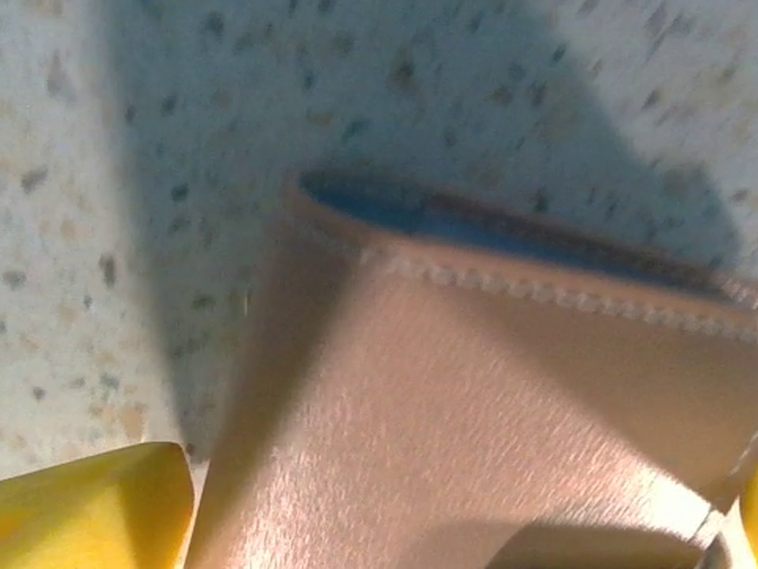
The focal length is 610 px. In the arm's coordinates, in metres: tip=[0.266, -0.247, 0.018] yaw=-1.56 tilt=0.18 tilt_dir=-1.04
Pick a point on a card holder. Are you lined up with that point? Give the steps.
Card holder: pixel (502, 395)
Going straight down, the gripper lands at: (462, 478)
Error right in the picture ≈ 0.002 m
Error up in the picture ≈ 0.025 m
Picture right, in the arm's axes = (cos(yaw), sin(yaw)) = (cos(-1.56), sin(-1.56)) = (0.011, -1.000)
Picture up, in the arm's axes = (-sin(yaw), cos(yaw)) = (1.000, 0.011)
Move = error right × picture right + error up × picture up = 0.002 × (0.011, -1.000) + 0.025 × (1.000, 0.011) = (0.025, -0.002) m
Target = tip + move = (0.266, -0.247) + (0.025, -0.002) = (0.291, -0.249) m
Distance to move = √(0.025² + (-0.002)²) = 0.025 m
Lined up (within 0.02 m)? 0.025 ≥ 0.02, so no
